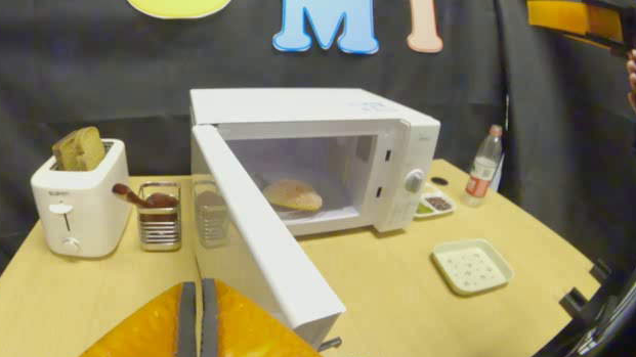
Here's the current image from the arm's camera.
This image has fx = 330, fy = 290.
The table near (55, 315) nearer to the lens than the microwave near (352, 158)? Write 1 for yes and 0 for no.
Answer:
1
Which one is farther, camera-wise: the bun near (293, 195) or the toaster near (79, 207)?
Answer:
That's the bun.
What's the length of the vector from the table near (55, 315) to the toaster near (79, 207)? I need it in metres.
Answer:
Roughly 0.201 m.
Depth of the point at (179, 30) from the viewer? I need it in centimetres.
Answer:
The point at (179, 30) sits about 64.9 cm away.
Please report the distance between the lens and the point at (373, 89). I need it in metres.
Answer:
0.982 m.
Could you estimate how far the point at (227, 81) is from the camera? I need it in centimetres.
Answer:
Depth: 76.8 cm.
